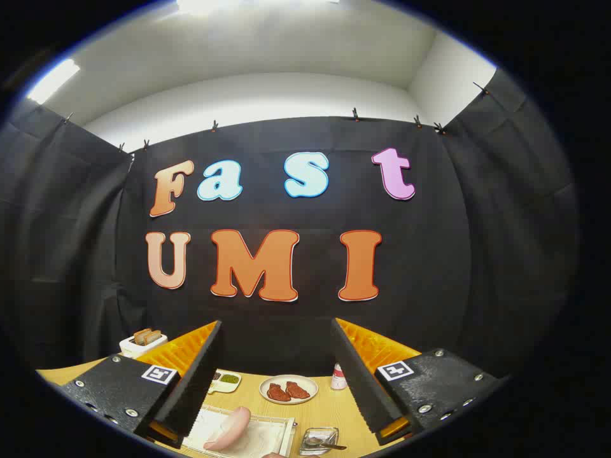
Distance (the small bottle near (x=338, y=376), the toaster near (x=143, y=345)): 66.3 cm.
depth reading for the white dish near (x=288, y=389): 49.0 cm.
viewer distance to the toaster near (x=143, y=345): 43.1 cm.
